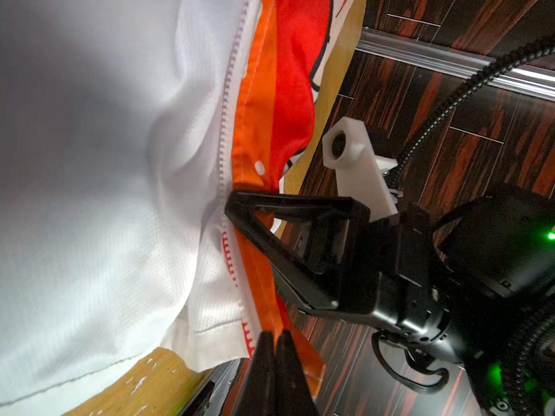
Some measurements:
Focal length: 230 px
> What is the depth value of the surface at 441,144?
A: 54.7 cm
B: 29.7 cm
A
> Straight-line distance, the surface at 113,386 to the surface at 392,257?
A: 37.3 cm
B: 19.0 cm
B
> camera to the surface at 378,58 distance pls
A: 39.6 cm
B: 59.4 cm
B
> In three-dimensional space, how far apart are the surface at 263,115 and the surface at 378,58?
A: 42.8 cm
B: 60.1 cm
B
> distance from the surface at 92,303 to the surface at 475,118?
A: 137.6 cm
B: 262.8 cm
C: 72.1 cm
C
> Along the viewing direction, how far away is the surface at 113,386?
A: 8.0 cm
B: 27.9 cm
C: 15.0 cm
C
